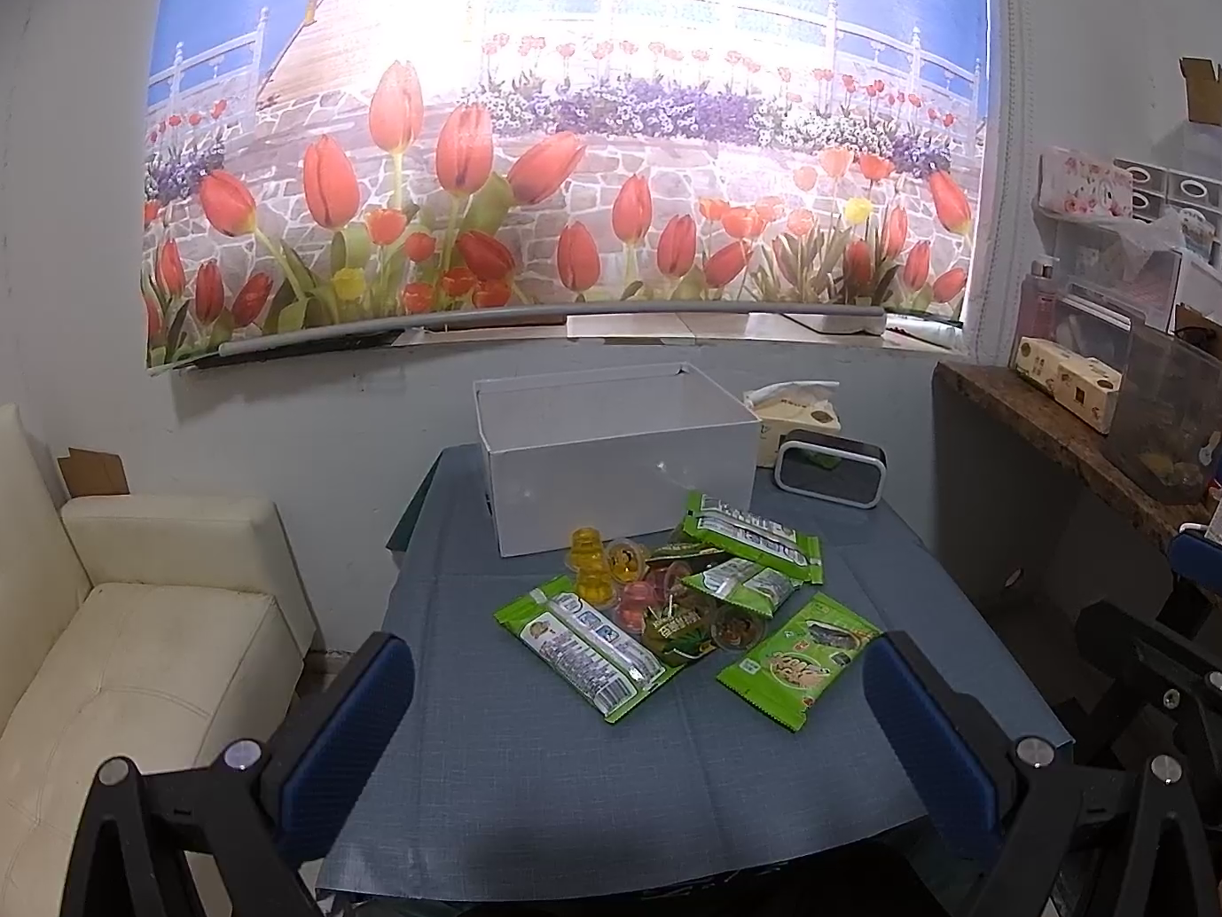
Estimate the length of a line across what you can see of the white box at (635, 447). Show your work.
True size ~ 28.0 cm
Edges: (486, 469), (759, 429)
Size in pixels = sqrt((759 - 486)**2 + (469 - 429)**2) = 276 px
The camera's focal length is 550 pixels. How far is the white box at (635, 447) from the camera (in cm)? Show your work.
Depth = focal length * true size / size in pixels = 550 * 28.0 / 276 = 55.8 cm
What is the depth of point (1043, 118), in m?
0.637
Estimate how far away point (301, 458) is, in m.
0.803
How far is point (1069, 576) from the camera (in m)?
1.154
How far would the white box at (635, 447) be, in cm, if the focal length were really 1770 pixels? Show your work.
Depth = focal length * true size / size in pixels = 1770 * 28.0 / 276 = 179.6 cm
